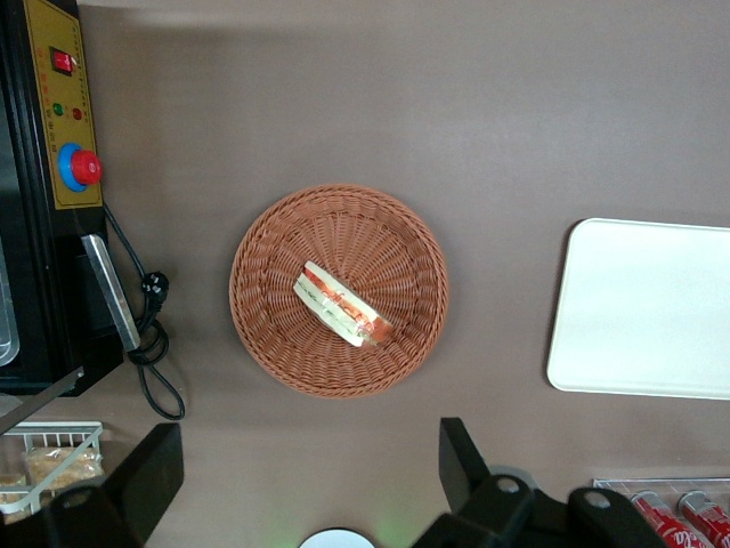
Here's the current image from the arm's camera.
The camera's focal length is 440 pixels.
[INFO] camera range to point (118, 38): 0.574 m
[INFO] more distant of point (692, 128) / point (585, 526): point (692, 128)
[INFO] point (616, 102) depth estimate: 0.603 m
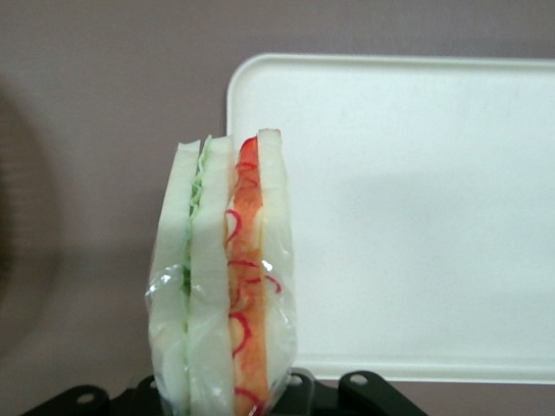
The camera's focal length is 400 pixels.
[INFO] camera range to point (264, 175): 0.145 m
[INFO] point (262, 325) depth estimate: 0.115 m
